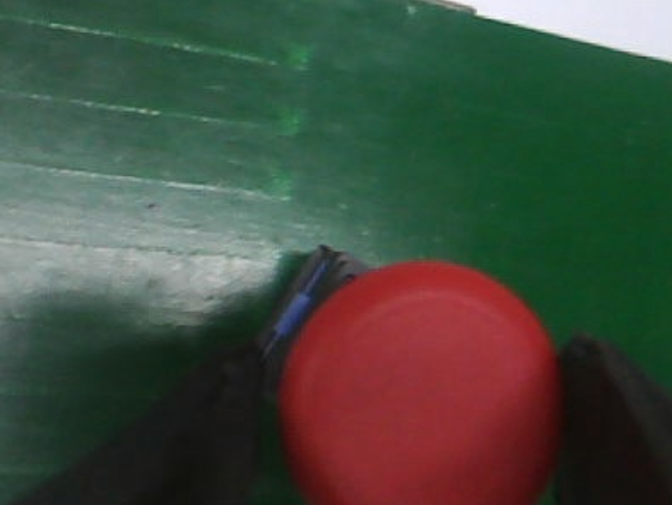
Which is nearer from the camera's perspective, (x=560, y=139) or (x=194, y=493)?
(x=194, y=493)

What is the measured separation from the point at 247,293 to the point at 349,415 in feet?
0.232

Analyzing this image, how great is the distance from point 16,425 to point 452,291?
0.314 feet

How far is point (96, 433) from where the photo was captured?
0.173 meters

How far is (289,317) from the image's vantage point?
17.9cm

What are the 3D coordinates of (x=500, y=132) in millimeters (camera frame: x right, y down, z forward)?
(40, -29, 199)

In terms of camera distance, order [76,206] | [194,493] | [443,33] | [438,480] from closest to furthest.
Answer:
[194,493] < [438,480] < [76,206] < [443,33]

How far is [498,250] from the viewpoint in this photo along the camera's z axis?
0.645 ft

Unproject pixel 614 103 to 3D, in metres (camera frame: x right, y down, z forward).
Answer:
(0.071, -0.038, 0.207)

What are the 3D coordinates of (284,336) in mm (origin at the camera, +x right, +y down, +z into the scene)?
(-10, 17, 169)

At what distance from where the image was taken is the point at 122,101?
180 millimetres

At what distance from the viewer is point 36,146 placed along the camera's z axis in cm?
17.5

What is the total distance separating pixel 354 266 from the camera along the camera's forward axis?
186 millimetres

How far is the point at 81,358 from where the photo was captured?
6.83 inches

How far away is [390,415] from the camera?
116 millimetres

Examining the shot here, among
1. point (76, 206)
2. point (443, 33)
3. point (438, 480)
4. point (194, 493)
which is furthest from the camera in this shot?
point (443, 33)

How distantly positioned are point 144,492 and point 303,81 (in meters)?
0.123

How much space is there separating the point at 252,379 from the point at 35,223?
3.21 inches

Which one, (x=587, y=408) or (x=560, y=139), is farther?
(x=560, y=139)

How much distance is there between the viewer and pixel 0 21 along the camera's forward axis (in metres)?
0.176

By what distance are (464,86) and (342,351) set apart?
0.332 ft
